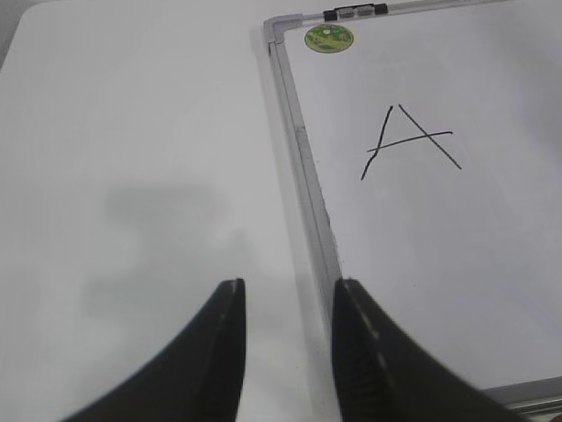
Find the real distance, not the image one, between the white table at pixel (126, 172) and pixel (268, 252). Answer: 13 cm
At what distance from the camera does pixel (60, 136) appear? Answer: 36 cm
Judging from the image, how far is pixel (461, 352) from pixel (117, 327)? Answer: 20 cm
